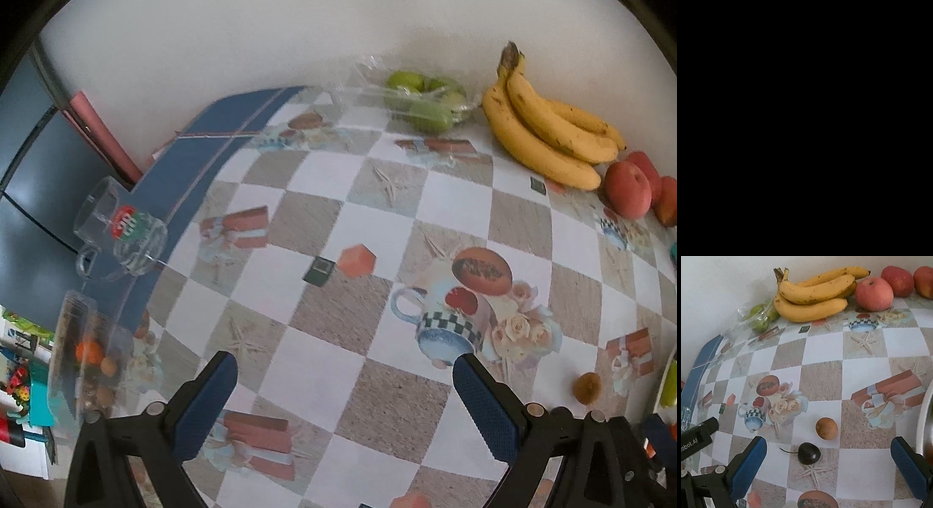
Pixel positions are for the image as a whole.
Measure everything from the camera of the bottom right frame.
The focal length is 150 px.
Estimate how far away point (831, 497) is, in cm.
14.7
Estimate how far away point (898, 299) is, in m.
0.245
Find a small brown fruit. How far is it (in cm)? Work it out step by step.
Location: (826, 428)
Edges: (826, 417), (826, 440)
Apparent span = 440 - 417 = 23 px
True span ~ 2.6 cm
Depth = focal length * true span / apparent span = 150 * 2.6 / 23 = 17.0 cm
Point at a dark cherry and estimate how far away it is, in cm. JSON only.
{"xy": [809, 453], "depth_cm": 16.0}
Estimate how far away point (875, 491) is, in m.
0.136
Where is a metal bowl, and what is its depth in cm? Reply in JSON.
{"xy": [929, 398], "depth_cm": 12.8}
